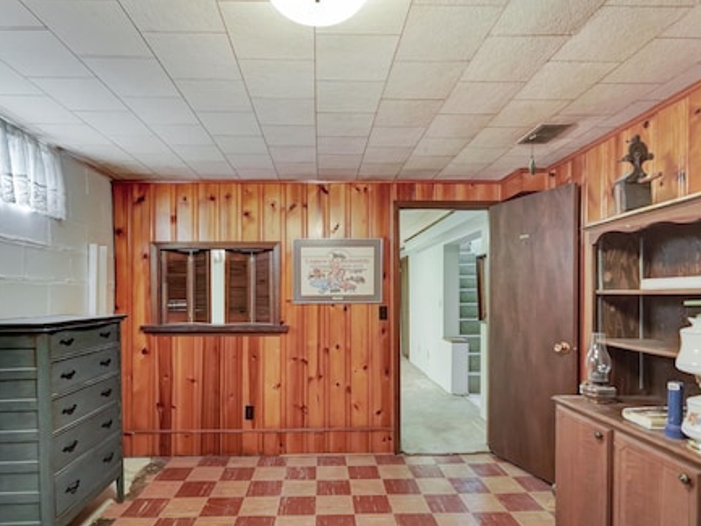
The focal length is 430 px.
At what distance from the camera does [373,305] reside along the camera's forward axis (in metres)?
3.72

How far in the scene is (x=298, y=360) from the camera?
143 inches

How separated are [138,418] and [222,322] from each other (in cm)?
107

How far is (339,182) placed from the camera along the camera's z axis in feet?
12.3

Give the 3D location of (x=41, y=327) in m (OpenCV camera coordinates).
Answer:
(-1.45, 0.30, 1.92)

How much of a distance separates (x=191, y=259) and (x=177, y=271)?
0.16 m

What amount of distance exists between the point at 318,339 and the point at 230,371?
2.59 feet

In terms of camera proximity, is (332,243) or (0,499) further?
(332,243)

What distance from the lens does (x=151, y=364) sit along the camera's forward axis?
3532 mm

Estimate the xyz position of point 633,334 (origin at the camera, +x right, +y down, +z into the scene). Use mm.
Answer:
(1500, 389, 2368)

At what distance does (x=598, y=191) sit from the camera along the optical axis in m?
2.85

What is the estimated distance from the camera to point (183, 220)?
3.64 m

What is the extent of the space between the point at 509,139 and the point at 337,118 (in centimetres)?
113

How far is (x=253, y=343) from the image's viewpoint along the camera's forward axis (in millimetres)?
3601

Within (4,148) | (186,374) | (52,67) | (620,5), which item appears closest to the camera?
(620,5)

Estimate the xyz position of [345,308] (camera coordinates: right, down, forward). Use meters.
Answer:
(-0.06, 0.40, 3.70)

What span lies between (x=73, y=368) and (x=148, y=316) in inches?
55.9

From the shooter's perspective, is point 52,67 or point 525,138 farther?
point 525,138

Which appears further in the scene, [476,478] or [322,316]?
[322,316]

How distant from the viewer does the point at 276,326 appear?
3.61m

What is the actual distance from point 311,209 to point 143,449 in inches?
97.8

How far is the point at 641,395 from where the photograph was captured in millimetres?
2270

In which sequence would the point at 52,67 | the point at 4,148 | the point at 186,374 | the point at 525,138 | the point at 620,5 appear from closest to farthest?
the point at 620,5, the point at 52,67, the point at 4,148, the point at 525,138, the point at 186,374
